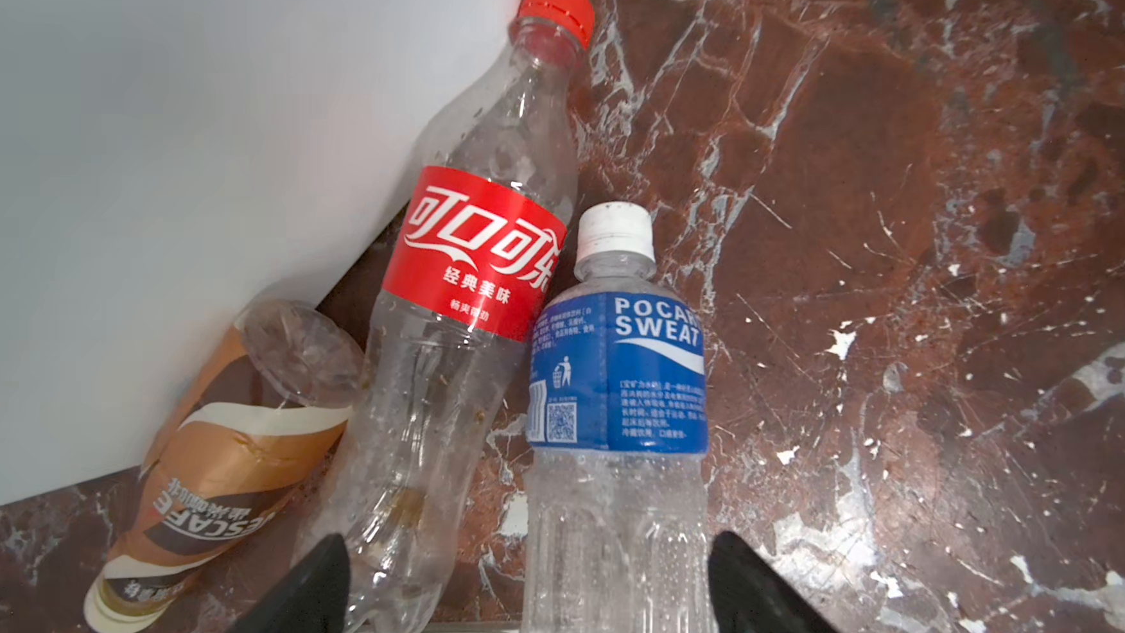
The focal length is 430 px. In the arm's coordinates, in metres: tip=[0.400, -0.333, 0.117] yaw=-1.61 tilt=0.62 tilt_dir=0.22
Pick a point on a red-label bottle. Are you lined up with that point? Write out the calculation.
Red-label bottle: at (470, 249)
Going straight down, the gripper lands at: (566, 464)
Error right in the picture ≈ -0.025 m
Error up in the picture ≈ 0.077 m
Picture right, in the arm's axes = (cos(yaw), sin(yaw)) = (cos(-1.61), sin(-1.61)) = (-0.039, -0.999)
Picture up, in the arm's axes = (-sin(yaw), cos(yaw)) = (0.999, -0.039)
Move = error right · picture right + error up · picture up = -0.025 · (-0.039, -0.999) + 0.077 · (0.999, -0.039) = (0.078, 0.022) m
Target = tip + move = (0.400, -0.333) + (0.078, 0.022) = (0.478, -0.311) m
Length of the move = √(0.078² + 0.022²) = 0.081 m
Lined up (within 0.02 m)? 0.081 ≥ 0.02, so no
